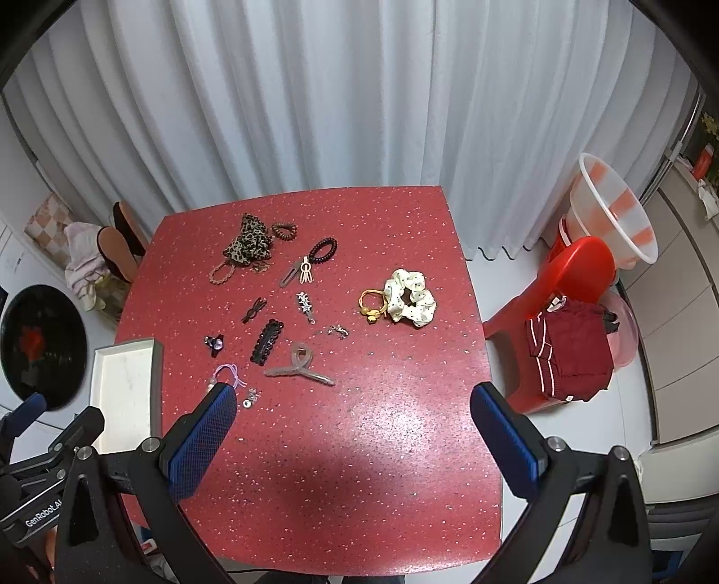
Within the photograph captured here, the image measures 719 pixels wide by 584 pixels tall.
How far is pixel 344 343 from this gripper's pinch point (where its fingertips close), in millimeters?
306

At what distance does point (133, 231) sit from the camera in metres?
0.745

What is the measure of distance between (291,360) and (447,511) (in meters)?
0.330

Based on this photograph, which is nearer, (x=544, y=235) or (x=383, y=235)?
(x=383, y=235)

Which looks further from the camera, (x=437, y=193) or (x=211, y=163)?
(x=211, y=163)

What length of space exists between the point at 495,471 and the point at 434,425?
12.8 cm

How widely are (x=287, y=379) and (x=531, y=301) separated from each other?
0.688m

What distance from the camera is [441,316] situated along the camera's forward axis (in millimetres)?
448

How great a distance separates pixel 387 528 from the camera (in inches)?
11.61

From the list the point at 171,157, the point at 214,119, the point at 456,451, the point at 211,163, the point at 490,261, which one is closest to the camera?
the point at 456,451

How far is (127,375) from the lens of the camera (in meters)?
0.414

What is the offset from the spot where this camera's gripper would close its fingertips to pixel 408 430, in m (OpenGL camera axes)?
(0.080, -0.141, -0.235)

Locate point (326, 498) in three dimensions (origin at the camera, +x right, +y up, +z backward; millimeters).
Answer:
(-35, -270, -322)

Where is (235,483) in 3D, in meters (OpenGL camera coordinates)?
(-0.178, -0.269, -0.332)

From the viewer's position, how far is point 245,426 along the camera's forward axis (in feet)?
1.234

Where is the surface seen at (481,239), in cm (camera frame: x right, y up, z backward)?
(55.9, 29.4, -107.6)

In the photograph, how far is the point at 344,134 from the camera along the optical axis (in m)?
0.679

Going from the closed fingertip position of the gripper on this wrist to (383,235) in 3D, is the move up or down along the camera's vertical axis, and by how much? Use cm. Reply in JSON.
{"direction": "up", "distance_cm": 18.1}

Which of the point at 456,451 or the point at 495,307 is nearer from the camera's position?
the point at 456,451

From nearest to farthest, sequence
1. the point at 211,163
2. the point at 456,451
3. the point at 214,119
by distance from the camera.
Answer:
the point at 456,451
the point at 214,119
the point at 211,163

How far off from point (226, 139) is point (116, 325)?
1081 mm

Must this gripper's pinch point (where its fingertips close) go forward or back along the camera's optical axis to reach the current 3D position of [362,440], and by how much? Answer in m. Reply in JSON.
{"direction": "forward", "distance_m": 0.232}

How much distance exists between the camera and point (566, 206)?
0.855 m

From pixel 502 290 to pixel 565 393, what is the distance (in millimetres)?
642

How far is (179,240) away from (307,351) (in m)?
0.474

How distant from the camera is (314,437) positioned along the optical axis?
1.204 feet

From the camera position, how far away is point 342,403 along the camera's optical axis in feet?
1.277
